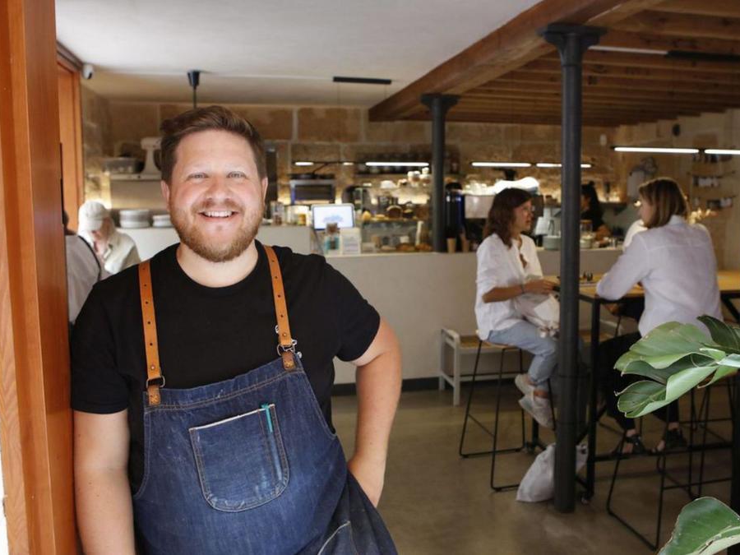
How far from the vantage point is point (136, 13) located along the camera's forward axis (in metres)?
4.28

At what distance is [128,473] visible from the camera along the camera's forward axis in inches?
55.7

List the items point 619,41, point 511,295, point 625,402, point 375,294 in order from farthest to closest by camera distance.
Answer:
point 375,294 > point 619,41 > point 511,295 > point 625,402

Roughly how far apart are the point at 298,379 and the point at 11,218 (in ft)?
1.88

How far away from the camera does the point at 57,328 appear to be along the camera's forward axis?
1.32m

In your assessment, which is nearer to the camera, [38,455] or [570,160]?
[38,455]

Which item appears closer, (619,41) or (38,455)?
(38,455)

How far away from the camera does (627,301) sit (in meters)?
3.76

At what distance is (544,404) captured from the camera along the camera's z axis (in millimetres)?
3875

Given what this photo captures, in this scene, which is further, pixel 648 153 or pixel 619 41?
pixel 648 153

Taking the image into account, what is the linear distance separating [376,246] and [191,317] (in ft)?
25.8

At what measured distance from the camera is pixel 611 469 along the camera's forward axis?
4009 millimetres

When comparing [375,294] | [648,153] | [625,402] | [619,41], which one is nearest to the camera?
[625,402]

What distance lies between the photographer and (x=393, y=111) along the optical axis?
8.27 metres

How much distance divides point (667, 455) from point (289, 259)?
133 inches

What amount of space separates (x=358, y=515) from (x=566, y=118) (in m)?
2.55

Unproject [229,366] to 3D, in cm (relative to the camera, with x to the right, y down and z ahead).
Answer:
(-26, 17, 140)

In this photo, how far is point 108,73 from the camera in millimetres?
6453

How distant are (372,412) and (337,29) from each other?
11.4 feet

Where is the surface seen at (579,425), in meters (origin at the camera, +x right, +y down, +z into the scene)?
(1.08, 0.76, 3.75)

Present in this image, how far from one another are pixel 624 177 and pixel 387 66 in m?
5.82

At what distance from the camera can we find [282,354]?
143 centimetres

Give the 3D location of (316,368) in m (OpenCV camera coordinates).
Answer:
(-0.11, 0.19, 1.51)
